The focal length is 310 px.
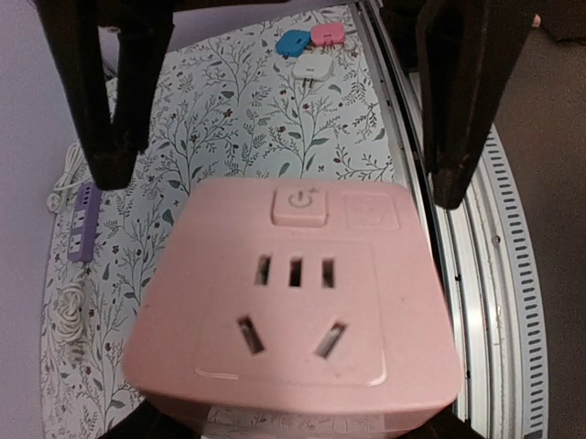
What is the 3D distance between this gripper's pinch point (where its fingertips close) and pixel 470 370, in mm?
323

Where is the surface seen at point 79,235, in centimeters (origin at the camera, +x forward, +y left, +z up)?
(49.2, 39.4, -3.8)

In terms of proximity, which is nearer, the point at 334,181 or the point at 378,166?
the point at 334,181

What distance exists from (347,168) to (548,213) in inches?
11.70

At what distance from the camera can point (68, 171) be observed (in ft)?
1.928

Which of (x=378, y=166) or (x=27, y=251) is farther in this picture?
(x=27, y=251)

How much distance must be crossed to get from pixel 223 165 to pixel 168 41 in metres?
0.386

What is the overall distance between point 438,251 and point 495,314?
11.0 centimetres

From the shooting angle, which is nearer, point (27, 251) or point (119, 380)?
point (119, 380)

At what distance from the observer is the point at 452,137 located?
7.2cm

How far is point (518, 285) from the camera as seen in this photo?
1.022ft

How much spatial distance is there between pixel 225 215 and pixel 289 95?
48.1 cm

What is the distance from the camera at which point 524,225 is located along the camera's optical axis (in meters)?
0.333

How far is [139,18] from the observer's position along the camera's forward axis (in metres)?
0.084

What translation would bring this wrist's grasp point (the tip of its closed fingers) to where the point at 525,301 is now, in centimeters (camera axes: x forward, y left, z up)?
(21.0, -29.1, -5.4)

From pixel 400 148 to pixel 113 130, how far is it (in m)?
0.406

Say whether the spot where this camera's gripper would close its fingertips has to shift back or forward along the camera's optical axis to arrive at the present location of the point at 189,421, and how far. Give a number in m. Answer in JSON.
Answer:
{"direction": "back", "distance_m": 0.039}

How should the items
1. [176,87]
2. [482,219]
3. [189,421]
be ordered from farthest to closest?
1. [176,87]
2. [482,219]
3. [189,421]

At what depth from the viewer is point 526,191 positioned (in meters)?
0.346

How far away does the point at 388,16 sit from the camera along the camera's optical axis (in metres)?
0.497

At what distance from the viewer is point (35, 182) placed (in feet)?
1.740

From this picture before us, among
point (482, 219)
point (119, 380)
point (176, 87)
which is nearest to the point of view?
point (482, 219)

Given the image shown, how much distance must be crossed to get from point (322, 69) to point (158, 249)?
40.4 cm

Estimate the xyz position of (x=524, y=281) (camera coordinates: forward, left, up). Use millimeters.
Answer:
(311, -294, -83)

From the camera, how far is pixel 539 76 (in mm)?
393

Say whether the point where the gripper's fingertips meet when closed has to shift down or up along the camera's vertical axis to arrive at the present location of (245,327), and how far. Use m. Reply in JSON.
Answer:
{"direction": "up", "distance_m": 0.033}

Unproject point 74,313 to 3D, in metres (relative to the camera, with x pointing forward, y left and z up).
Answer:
(0.435, 0.373, -0.170)
